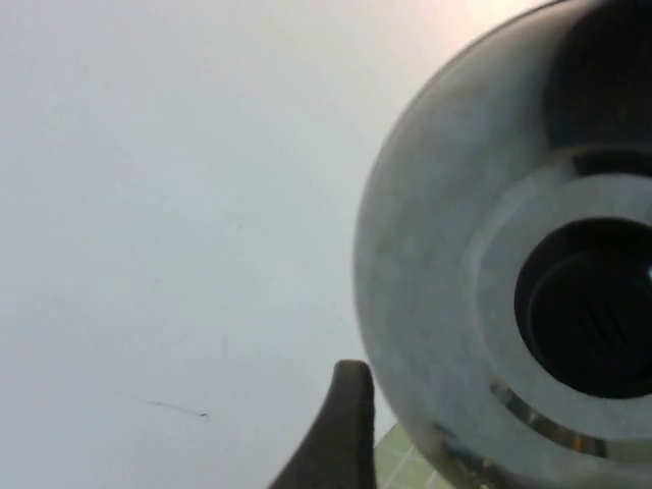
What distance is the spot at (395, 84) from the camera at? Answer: 0.707 m
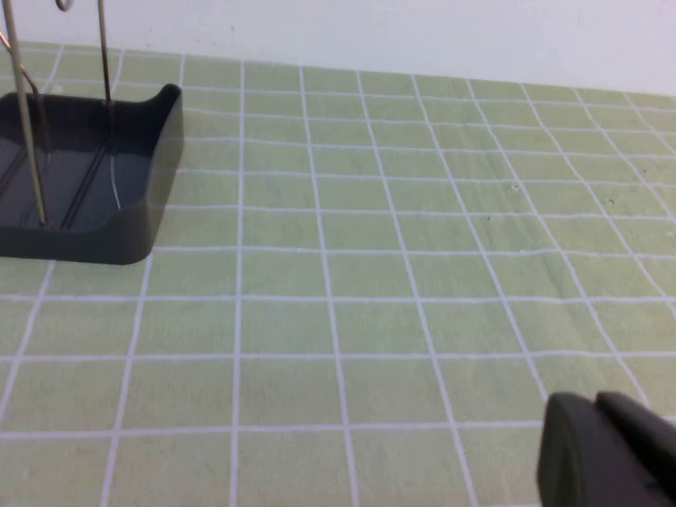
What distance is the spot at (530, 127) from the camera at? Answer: 0.536 m
